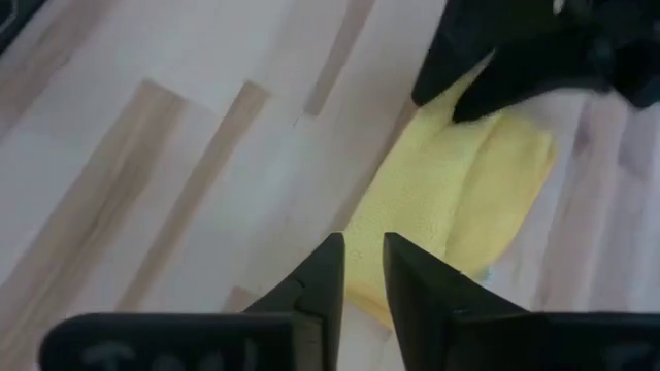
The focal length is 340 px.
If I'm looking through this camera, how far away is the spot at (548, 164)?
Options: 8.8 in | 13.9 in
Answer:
8.8 in
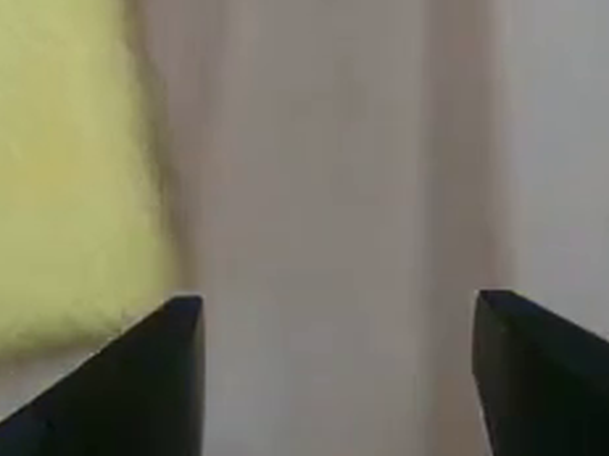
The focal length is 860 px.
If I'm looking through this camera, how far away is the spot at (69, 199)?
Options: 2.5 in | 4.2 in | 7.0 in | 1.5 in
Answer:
7.0 in
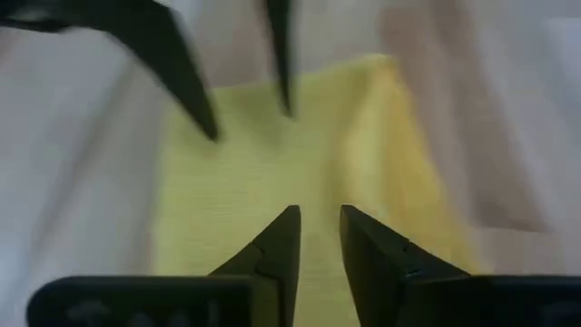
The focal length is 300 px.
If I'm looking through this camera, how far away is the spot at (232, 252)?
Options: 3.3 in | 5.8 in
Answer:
5.8 in
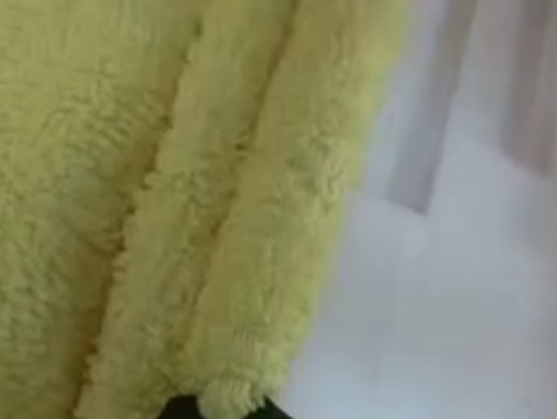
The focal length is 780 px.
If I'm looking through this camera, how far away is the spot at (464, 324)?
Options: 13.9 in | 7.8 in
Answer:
7.8 in
